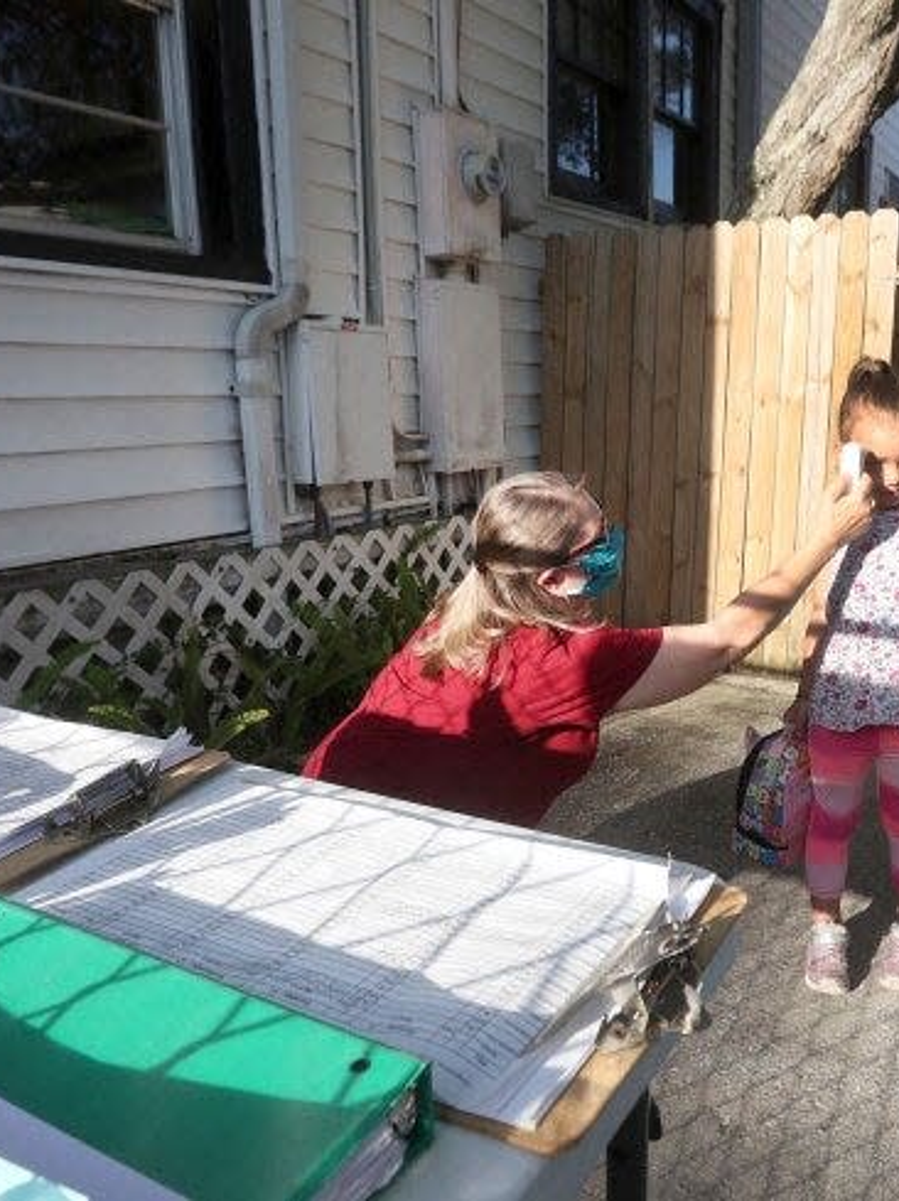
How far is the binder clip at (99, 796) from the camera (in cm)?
119.9
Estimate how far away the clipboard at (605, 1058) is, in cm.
75.2
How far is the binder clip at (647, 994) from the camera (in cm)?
86.0
